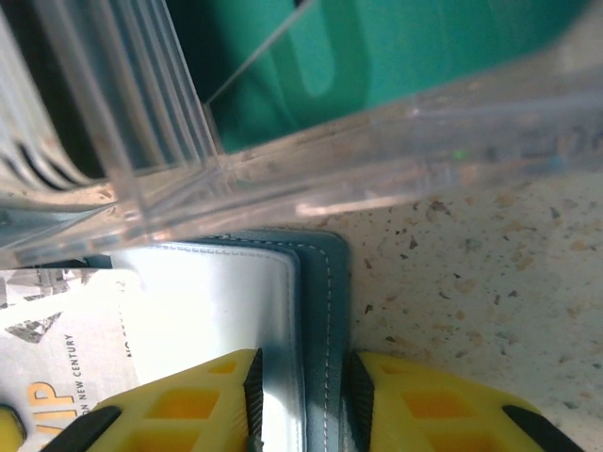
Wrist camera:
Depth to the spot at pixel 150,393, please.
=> 0.067 m
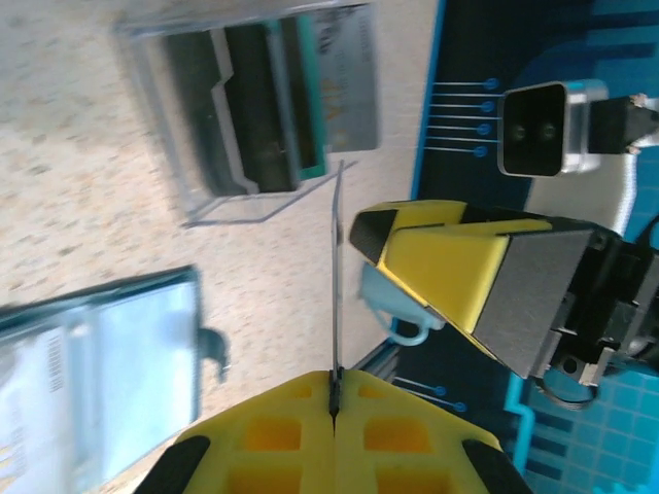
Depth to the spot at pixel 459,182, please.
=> 0.687 m
